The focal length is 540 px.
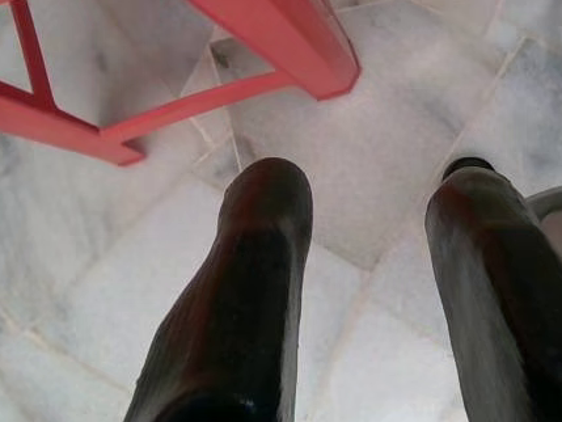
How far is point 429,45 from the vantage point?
60.9 cm

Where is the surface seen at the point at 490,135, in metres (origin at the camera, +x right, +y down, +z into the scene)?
(0.247, -0.089, 0.603)

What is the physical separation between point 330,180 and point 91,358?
397 millimetres

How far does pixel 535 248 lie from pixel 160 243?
26.05 inches

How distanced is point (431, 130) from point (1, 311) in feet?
2.026

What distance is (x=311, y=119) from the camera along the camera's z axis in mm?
646

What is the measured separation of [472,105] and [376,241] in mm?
199

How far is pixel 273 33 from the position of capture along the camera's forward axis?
40.0cm

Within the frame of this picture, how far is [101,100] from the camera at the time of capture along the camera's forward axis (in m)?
0.704

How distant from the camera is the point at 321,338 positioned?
662mm

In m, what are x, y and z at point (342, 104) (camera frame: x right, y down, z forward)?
(0.075, -0.131, 0.637)

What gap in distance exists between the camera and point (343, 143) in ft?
2.100

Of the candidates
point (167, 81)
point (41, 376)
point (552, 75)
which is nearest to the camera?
point (552, 75)

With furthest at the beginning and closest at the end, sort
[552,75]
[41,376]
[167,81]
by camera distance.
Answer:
[41,376], [167,81], [552,75]

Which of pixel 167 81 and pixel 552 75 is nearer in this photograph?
pixel 552 75

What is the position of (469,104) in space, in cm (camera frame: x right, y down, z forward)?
(22.3, -12.7, 60.5)

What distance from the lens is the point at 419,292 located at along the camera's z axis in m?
0.632

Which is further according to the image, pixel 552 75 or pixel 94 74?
pixel 94 74

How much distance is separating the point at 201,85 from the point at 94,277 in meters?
0.287

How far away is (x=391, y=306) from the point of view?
640 mm

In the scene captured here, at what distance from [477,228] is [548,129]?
59.5 centimetres

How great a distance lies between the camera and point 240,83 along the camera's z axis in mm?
536

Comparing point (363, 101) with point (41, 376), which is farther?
point (41, 376)
